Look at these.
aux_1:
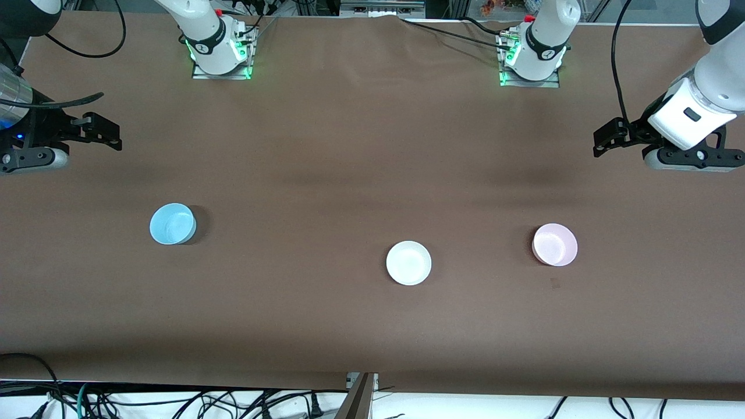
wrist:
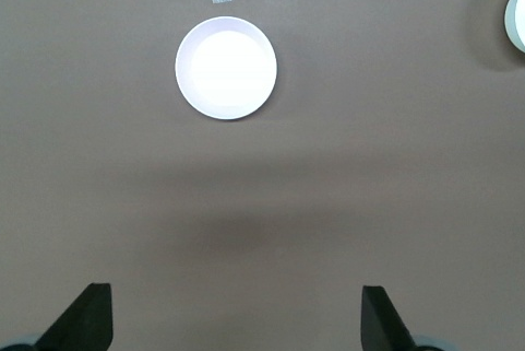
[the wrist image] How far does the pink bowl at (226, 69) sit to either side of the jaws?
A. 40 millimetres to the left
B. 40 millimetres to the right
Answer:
A.
